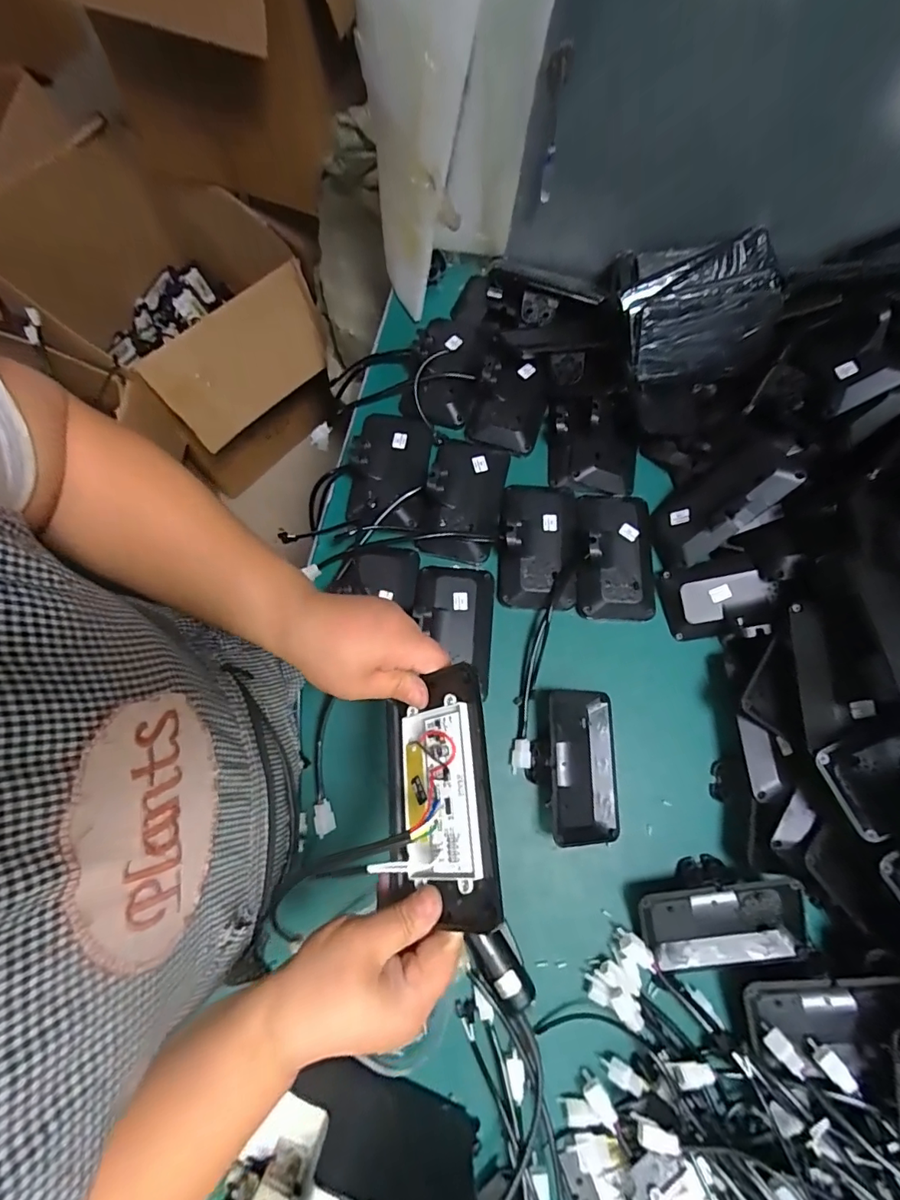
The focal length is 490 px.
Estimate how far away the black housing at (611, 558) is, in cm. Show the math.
Opposite edges: (615, 497), (615, 620)
Physical size: about 14.9 cm
Apparent size = 620 - 497 = 123 px
Depth = focal length * physical size / apparent size = 490 * 14.9 / 123 = 59.4 cm
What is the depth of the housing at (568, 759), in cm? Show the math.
Opposite edges: (566, 689), (576, 846)
Physical size: about 17.2 cm
Apparent size = sqrt((576 - 566)^2 + (846 - 689)^2) = 157 px
Depth = focal length * physical size / apparent size = 490 * 17.2 / 157 = 53.7 cm
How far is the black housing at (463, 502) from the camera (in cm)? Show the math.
Opposite edges: (473, 443), (453, 560)
Physical size: about 14.4 cm
Apparent size = sqrt((473 - 453)^2 + (560 - 443)^2) = 119 px
Depth = focal length * physical size / apparent size = 490 * 14.4 / 119 = 59.3 cm
